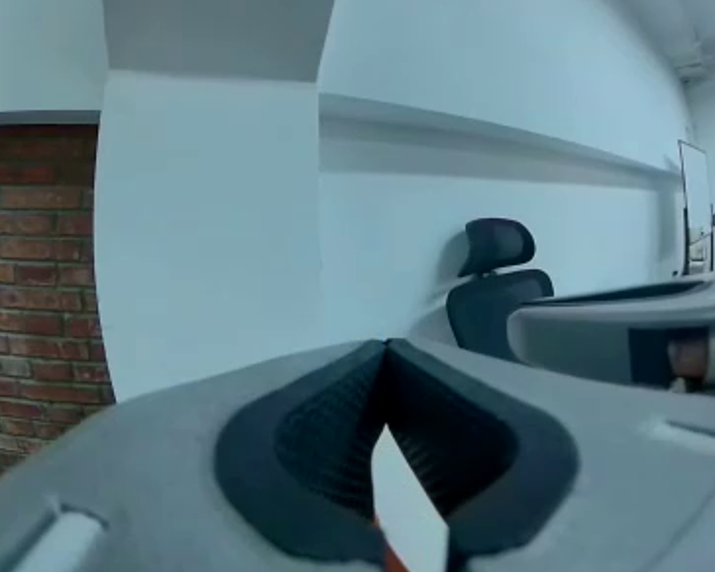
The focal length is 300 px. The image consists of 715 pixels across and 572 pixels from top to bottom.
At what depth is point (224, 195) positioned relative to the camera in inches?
19.65

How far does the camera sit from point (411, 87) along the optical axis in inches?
24.02

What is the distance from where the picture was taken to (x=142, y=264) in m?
0.474

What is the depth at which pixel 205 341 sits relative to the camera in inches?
21.42

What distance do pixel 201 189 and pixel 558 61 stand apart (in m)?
1.410

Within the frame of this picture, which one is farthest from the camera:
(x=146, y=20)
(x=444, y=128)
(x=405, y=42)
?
(x=444, y=128)

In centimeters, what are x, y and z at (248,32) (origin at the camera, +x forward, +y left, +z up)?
(38.2, 20.8, 42.6)

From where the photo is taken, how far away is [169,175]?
456mm

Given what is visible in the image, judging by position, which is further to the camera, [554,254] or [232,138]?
[554,254]

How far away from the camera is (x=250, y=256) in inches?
21.31

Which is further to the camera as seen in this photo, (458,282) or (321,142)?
(458,282)

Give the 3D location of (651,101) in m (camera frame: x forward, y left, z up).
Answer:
(1.364, -2.333, 1.282)

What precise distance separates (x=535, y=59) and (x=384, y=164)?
30.22 inches

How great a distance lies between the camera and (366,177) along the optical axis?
781mm

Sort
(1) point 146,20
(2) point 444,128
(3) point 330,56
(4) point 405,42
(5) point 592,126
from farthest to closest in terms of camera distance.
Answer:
(5) point 592,126 → (2) point 444,128 → (4) point 405,42 → (3) point 330,56 → (1) point 146,20

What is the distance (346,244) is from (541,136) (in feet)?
2.667

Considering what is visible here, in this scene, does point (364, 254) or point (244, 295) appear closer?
point (244, 295)

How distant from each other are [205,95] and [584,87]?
1.543 meters

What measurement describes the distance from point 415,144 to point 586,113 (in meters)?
0.928

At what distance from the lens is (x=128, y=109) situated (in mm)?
397

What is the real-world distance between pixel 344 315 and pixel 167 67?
71.4 centimetres

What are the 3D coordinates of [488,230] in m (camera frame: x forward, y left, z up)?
(0.902, -0.427, 0.166)

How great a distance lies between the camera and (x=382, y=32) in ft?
1.803
